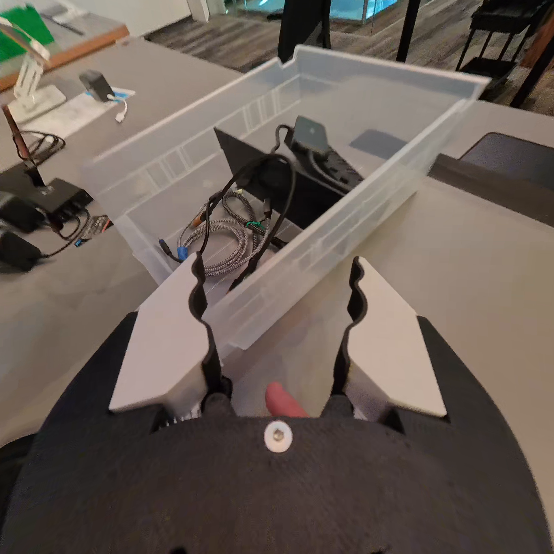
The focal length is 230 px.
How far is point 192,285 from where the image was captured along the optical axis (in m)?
0.101

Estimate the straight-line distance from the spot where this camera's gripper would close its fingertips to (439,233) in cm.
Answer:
18.8

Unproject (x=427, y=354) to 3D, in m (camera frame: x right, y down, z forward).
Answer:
(0.047, 0.024, 0.073)

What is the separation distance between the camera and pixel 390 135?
0.272 meters

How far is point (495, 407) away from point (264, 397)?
0.511ft

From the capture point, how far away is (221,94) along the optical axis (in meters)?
0.246

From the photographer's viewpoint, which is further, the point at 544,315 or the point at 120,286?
the point at 120,286

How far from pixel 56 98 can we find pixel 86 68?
0.807 feet

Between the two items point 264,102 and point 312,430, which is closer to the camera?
point 312,430

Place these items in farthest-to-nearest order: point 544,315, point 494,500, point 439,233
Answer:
point 439,233, point 544,315, point 494,500

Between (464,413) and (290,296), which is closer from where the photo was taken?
(464,413)

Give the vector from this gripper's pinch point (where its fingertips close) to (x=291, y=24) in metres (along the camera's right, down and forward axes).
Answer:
(0.044, -0.770, 0.569)

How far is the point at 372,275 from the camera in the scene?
0.361 ft

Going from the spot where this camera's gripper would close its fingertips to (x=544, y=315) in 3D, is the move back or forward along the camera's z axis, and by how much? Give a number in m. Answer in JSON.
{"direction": "forward", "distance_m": 0.032}

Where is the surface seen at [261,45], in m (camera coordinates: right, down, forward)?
(-0.182, -2.679, 2.686)

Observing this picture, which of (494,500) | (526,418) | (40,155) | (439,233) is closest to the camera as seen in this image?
(494,500)

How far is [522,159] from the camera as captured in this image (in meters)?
0.270

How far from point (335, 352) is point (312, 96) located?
0.318m

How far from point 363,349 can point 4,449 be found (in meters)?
0.284

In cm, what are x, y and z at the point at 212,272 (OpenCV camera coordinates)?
(-6.8, -0.5, 24.5)

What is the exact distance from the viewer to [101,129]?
24.20 inches

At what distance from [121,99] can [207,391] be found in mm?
939

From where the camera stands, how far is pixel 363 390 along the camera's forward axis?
6.7 centimetres

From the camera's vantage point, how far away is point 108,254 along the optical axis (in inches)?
11.58

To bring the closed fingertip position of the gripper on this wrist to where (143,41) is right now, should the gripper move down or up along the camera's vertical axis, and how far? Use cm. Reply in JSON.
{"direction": "up", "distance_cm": 99.1}

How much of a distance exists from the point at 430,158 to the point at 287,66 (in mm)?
200

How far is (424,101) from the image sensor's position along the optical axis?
0.729ft
